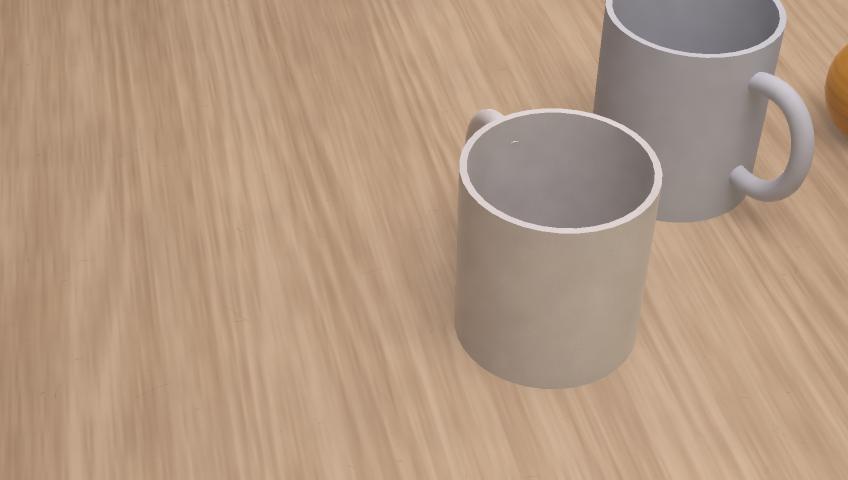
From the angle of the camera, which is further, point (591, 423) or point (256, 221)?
point (256, 221)

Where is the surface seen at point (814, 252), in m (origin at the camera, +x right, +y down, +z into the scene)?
(0.184, 0.006, 0.607)

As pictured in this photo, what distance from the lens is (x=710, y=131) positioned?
587mm

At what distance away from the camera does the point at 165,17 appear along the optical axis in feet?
2.491

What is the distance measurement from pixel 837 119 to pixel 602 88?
135 millimetres

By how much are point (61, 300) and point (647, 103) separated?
27.8cm

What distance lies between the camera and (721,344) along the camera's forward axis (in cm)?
56.1

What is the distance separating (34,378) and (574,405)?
227 millimetres

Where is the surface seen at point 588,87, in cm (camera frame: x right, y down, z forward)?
(9.0, -8.4, 70.8)

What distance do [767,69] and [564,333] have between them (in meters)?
0.162

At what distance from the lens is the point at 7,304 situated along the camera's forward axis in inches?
22.70

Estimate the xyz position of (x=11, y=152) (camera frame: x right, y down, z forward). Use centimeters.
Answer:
(-21.1, -4.5, 66.0)

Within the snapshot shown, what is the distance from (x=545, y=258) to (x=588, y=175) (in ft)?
0.258

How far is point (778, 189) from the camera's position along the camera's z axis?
23.15 inches

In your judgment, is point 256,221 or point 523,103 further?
point 523,103

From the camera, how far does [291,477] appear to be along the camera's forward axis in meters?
0.505

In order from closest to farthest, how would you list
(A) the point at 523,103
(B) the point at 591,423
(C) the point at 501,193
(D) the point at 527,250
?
(D) the point at 527,250 < (B) the point at 591,423 < (C) the point at 501,193 < (A) the point at 523,103

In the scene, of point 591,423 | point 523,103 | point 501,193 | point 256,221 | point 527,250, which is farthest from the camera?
point 523,103

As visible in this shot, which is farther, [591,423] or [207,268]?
[207,268]

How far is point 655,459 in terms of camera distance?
1.684 ft

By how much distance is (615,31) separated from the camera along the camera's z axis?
58.2cm

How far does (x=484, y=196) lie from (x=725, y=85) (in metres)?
0.119

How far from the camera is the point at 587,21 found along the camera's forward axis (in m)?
0.760
